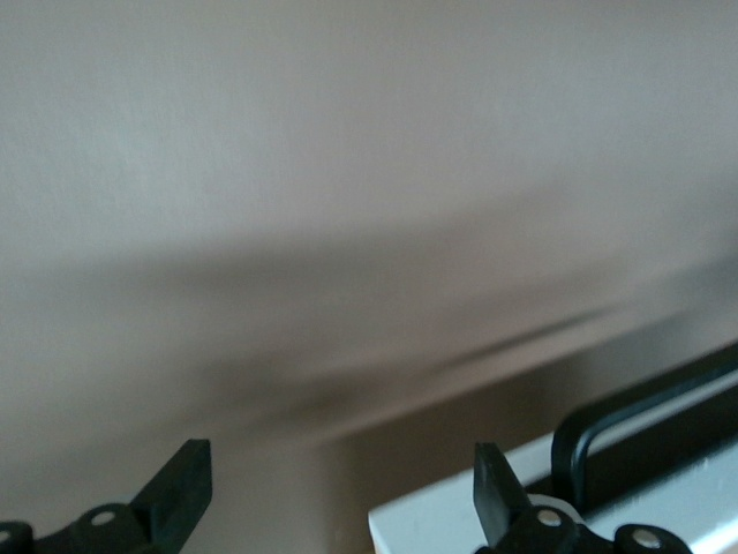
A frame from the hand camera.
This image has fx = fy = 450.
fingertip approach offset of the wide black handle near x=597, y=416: 1.2 in.
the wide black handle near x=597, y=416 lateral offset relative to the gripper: Right 4.3 in.
